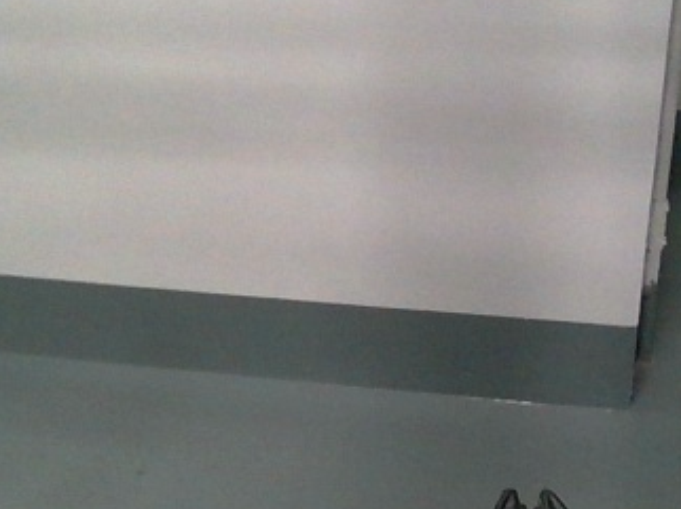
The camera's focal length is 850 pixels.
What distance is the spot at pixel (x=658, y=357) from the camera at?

Its depth is about 106 centimeters.

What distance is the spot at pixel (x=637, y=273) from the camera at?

Its depth is about 89 centimeters.

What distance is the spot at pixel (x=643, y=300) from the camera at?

Its depth is about 93 centimeters.

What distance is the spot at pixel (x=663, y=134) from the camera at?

Its depth is about 84 centimeters.

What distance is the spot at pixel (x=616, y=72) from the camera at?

Its depth is about 80 centimeters.

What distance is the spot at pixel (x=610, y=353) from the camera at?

Its depth is about 95 centimeters.

